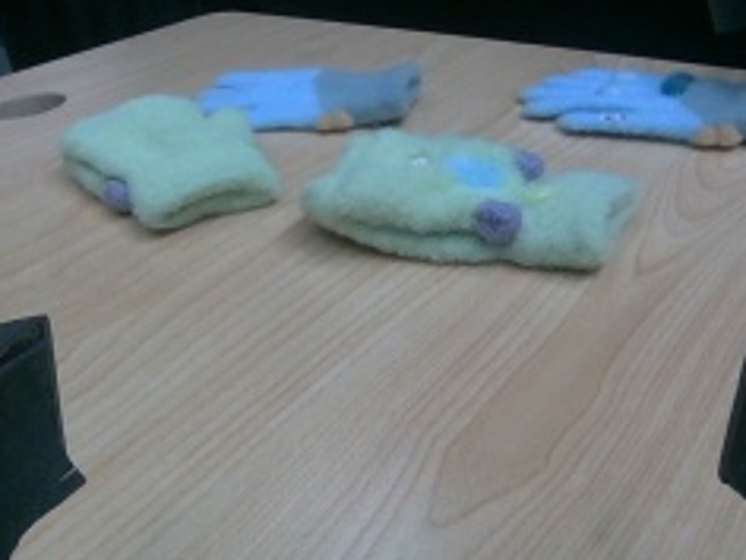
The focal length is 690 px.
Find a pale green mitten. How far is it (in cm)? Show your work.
Location: (444, 200)
Opposite edges: (309, 184), (626, 219)
Span in the image = √((626 − 309)² + (219 − 184)²) = 319 px
Actual span ≈ 11.7 cm
Depth = focal length × actual span ÷ span in the image = 690 × 11.7 ÷ 319 = 25.3 cm
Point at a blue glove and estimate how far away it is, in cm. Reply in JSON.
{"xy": [693, 109], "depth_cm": 32.1}
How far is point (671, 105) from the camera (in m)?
0.327
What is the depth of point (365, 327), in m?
0.220
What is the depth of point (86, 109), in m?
0.430
